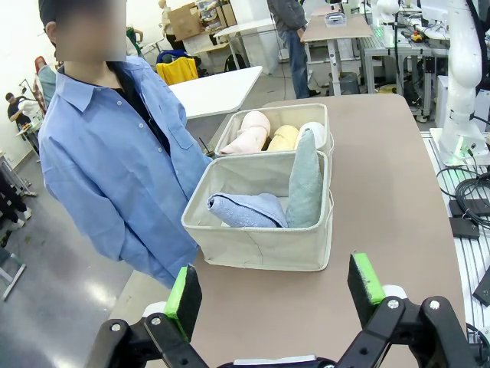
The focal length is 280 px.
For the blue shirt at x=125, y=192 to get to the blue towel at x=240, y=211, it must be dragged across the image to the right.
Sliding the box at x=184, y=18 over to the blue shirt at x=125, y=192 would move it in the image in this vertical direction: down.
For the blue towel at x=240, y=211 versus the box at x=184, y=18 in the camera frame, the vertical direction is down.
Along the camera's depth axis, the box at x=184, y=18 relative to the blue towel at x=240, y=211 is farther.
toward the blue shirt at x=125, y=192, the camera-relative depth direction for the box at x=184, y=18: closer
